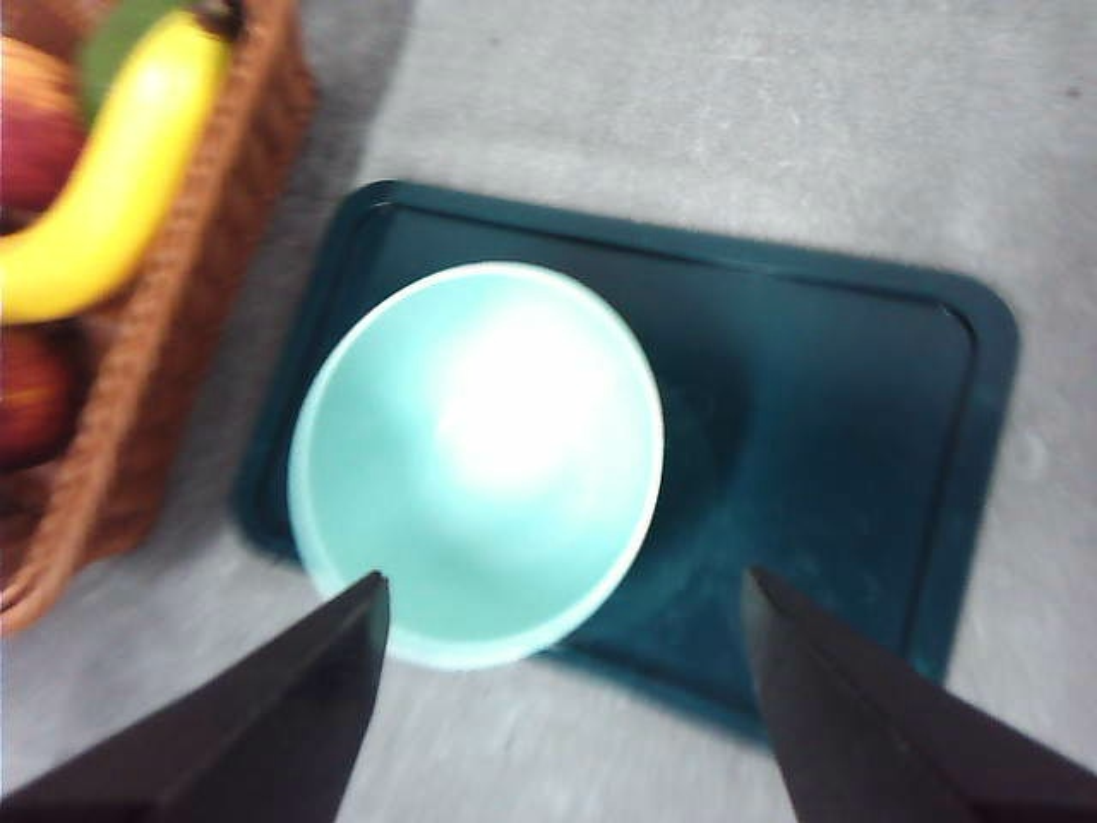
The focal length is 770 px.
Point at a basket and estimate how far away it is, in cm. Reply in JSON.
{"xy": [86, 506], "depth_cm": 27.3}
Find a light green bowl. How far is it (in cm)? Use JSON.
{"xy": [477, 450], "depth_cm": 29.5}
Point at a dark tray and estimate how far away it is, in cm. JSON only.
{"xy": [835, 386], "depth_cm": 26.3}
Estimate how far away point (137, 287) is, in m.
0.349
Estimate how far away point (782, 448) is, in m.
0.264
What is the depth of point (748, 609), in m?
0.117
